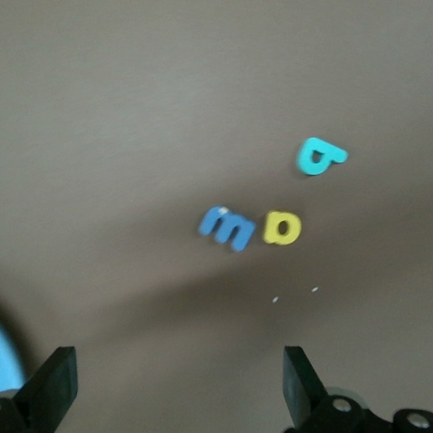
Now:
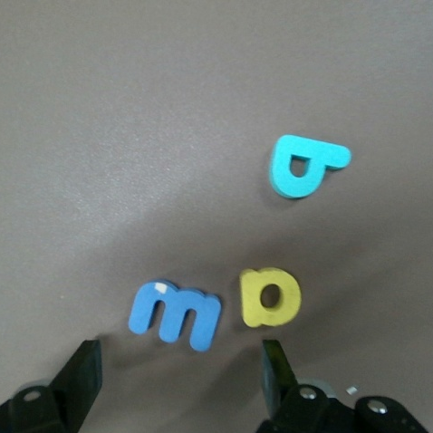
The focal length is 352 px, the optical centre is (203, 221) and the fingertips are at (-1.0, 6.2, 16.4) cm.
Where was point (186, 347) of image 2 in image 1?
[228, 247]
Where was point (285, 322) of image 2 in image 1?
[288, 243]
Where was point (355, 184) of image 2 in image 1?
[346, 173]
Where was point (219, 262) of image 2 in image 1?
[258, 203]
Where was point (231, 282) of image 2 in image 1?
[262, 215]
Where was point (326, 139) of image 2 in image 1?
[335, 144]
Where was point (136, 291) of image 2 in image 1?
[206, 210]
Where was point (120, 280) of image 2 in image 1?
[198, 202]
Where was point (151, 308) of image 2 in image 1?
[214, 221]
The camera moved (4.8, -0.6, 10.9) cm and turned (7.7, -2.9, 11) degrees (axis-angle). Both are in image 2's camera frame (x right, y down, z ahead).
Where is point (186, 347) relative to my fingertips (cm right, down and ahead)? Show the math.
Match in image 1: (228, 247)
Lens distortion: small
Corrected for the turn = (228, 247) rotated by (-7.7, 2.9, -11) degrees = (256, 288)
Parallax in x = 256 - 186 = 70 px
Pixels from centre = 256 - 203 = 53 px
Depth = (focal length × move right - pixels from centre × move ahead) / parallax = (352 × 4.8 - 53 × 10.9) / 70 = (1689.6 - 577.7) / 70 = 1111.9 / 70 = 15.9 cm
Right of the camera = (x - centre x) × depth / focal length = (186 - 203) × 15.9 / 352 = -0.8 cm
Down from the camera = (y - centre y) × depth / focal length = (347 - 221) × 15.9 / 352 = 5.7 cm
From the fingertips = (right, down, depth) - fingertips = (-0.8, 5.7, 15.9) - (-1.0, 6.2, 16.4) = (0.2, -0.5, -0.5) cm
Between the fingers? yes
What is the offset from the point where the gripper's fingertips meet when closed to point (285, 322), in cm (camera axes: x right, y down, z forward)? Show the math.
Match in image 1: (288, 243)
Lens distortion: small
Corrected for the turn = (288, 243) rotated by (-7.7, 2.9, -11) degrees = (316, 273)
Parallax in y = 273 - 322 = -49 px
Pixels from centre = 273 - 221 = 52 px
Depth = (focal length × move down - pixels from centre × move ahead) / parallax = (352 × (-0.6) - 52 × 10.9) / (-49) = (-211.2 - 566.8) / (-49) = -778 / (-49) = 15.9 cm
Right of the camera = (x - centre x) × depth / focal length = (285 - 203) × 15.9 / 352 = 3.7 cm
Down from the camera = (y - centre y) × depth / focal length = (322 - 221) × 15.9 / 352 = 4.6 cm
From the fingertips = (right, down, depth) - fingertips = (3.7, 4.6, 15.9) - (-1.0, 6.2, 16.4) = (4.7, -1.6, -0.5) cm
Between the fingers? maybe
